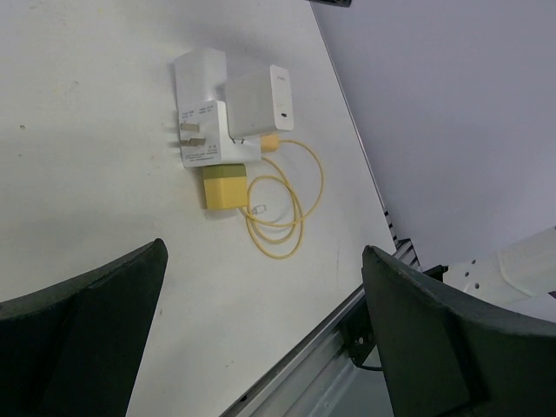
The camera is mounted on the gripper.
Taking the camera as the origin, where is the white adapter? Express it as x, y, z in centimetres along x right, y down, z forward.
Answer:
(-7.6, -8.6, 33.1)
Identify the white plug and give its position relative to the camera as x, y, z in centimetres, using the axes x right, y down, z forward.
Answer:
(-1.5, -9.4, 29.8)
